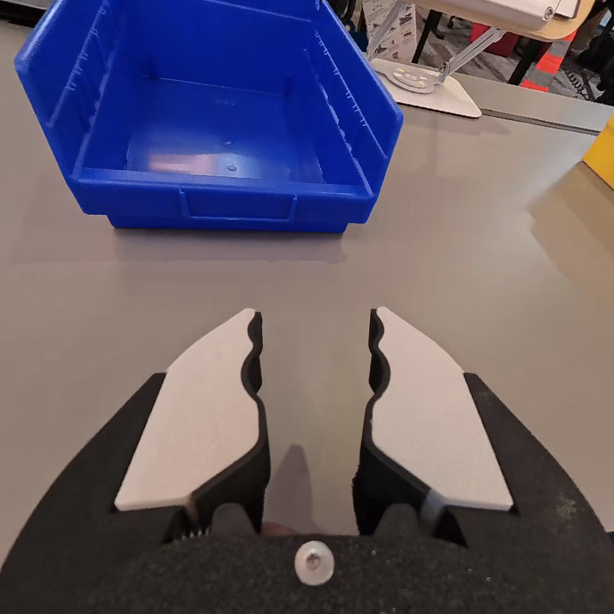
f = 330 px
Question: How far do you reckon the blue box seen at (199, 123) is from the grey table seen at (457, 283) in cm? Roughly is fine. Don't use digits.
Answer: Thirty-one centimetres

Question: How far is the point at (509, 217) away from the point at (317, 384) in cm? Roughly is fine. Don't use digits.
Answer: Thirty-two centimetres

Question: Which one's further back, the grey table seen at (457, 283) or the blue box seen at (199, 123)?
Answer: The blue box

Question: Where along the depth axis is the point at (198, 375), counting from the camera in cm? Roughly is fine. Don't use digits.
Answer: Nine centimetres

